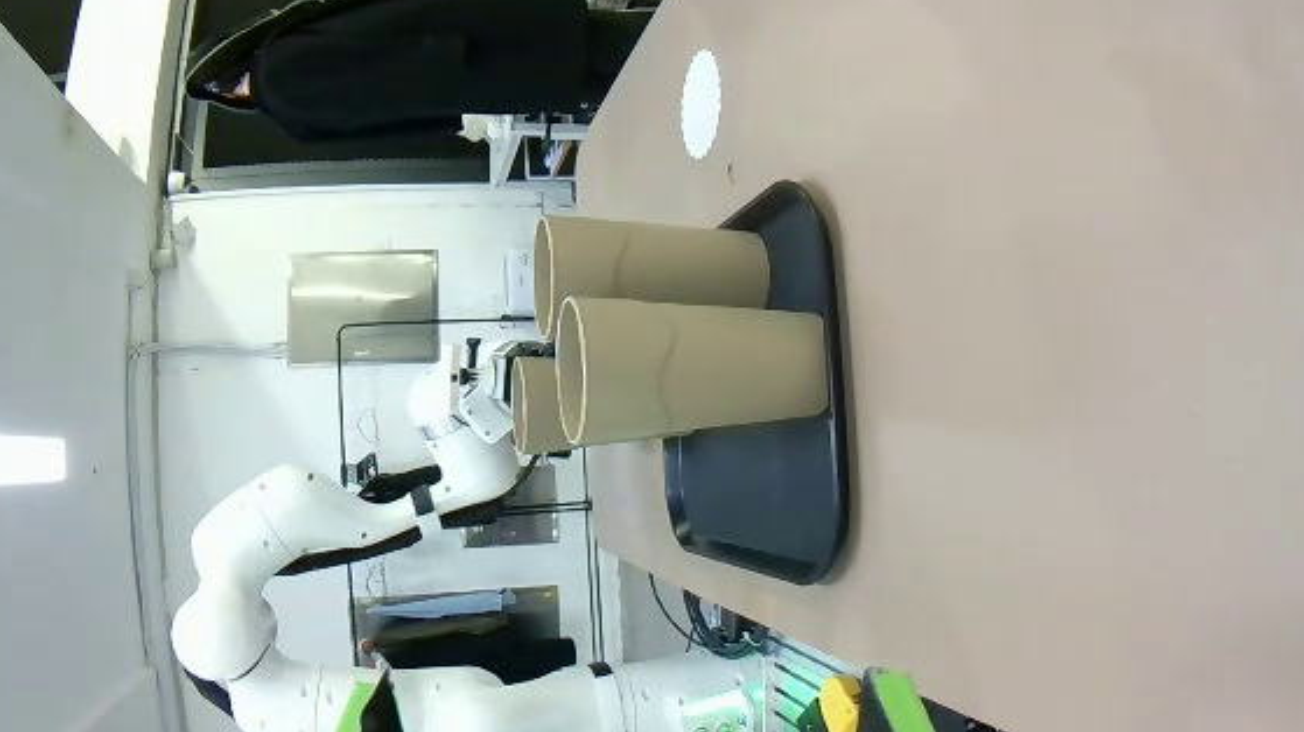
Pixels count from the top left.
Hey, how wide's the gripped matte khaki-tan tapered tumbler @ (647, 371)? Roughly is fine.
7 cm
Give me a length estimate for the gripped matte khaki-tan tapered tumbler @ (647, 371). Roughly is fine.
17 cm
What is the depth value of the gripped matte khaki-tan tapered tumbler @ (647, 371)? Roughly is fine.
46 cm
